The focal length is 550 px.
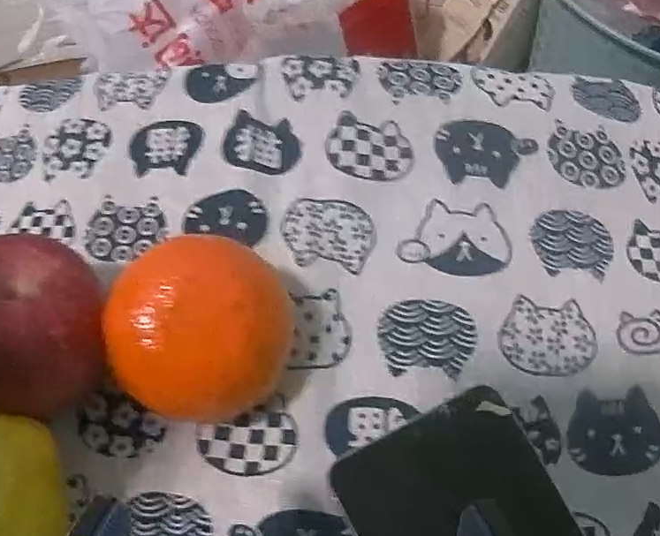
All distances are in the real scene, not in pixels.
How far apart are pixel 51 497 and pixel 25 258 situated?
0.086 meters

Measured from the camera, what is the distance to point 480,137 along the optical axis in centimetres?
24.7

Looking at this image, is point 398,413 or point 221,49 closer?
point 398,413

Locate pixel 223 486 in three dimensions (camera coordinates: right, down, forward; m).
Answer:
(-0.040, 0.081, 0.190)

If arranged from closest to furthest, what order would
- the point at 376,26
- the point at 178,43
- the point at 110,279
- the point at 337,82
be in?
the point at 110,279
the point at 337,82
the point at 376,26
the point at 178,43

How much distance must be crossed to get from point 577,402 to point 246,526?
0.138 meters

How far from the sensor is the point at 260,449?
19.7 centimetres

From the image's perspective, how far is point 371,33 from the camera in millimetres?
552

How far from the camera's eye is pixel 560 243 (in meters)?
0.233

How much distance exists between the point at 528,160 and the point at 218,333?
166mm

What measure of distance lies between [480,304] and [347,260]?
0.194ft

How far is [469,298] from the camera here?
8.82 inches

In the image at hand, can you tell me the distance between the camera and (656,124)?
9.70 inches

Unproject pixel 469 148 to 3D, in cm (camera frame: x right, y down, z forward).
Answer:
(6.5, -5.7, 24.7)

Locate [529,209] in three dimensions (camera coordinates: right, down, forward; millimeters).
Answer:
(91, -29, 239)

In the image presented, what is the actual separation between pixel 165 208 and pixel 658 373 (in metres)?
0.229

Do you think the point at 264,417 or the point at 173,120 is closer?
the point at 264,417

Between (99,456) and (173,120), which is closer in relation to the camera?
(99,456)

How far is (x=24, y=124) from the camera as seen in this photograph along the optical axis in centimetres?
26.5

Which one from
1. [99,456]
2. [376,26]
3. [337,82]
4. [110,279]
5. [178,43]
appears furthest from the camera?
[178,43]

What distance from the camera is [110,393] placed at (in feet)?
0.689

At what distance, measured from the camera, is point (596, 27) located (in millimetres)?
480

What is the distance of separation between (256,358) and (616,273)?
163mm
